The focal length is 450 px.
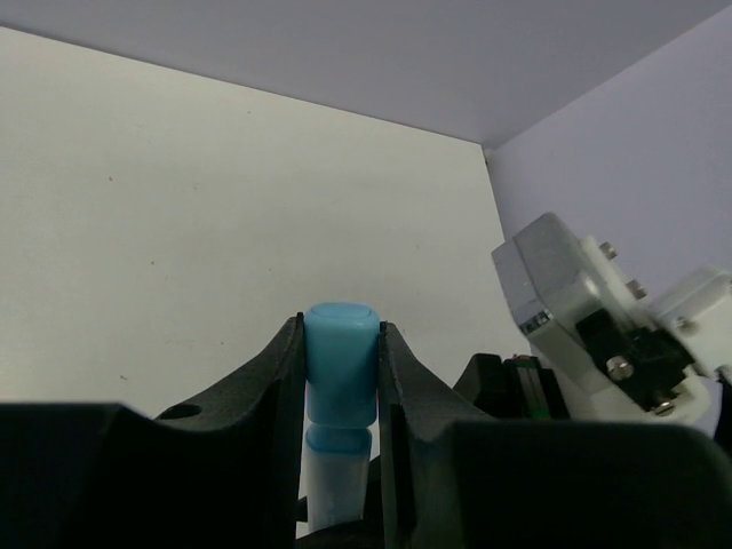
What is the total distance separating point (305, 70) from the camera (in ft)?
1.828

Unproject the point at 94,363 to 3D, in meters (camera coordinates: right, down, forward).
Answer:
(-0.237, 0.075, 0.390)

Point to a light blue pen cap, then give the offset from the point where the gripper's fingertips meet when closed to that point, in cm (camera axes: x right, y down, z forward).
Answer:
(341, 360), offset (-0.1, 0.7, -1.4)

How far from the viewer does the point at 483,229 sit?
0.762 metres

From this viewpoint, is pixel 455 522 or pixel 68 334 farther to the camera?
pixel 68 334

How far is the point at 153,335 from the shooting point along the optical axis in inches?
16.66

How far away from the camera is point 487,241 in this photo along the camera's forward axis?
761 mm

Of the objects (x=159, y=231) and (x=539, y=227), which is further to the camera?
(x=159, y=231)

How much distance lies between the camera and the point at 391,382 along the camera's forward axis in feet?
0.312

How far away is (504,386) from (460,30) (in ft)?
1.673

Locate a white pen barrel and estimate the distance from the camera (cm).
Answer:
(336, 480), 16.2 cm

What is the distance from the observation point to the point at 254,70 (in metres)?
0.539

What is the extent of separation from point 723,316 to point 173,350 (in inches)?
16.91

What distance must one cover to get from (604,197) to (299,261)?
494mm

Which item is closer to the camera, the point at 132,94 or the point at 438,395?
the point at 438,395

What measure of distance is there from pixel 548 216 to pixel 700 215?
2.008ft

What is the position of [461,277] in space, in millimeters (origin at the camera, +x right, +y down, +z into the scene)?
(151, 0, 698)

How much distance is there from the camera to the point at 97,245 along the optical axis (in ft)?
1.365

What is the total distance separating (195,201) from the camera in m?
0.481
